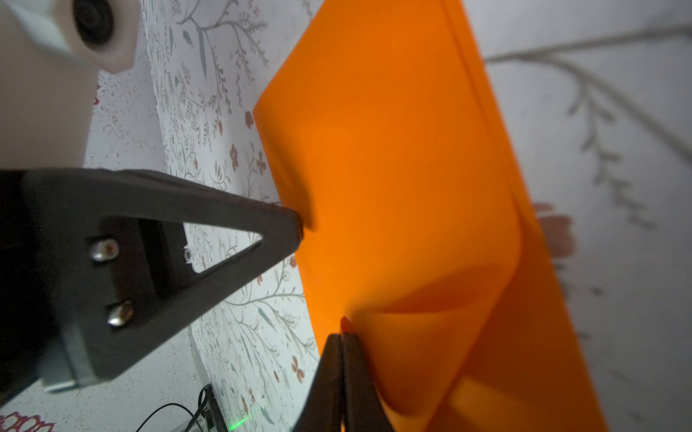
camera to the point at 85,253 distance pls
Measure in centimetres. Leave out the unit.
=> 7.6
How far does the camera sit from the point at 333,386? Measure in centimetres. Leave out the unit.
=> 6.7
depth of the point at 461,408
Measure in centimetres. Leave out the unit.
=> 6.5
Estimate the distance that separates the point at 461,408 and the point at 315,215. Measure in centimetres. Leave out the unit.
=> 7.6
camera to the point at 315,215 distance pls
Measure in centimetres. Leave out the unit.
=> 10.4
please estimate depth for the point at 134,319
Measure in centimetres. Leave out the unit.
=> 8.4
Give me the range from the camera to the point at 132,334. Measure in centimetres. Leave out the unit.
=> 8.0
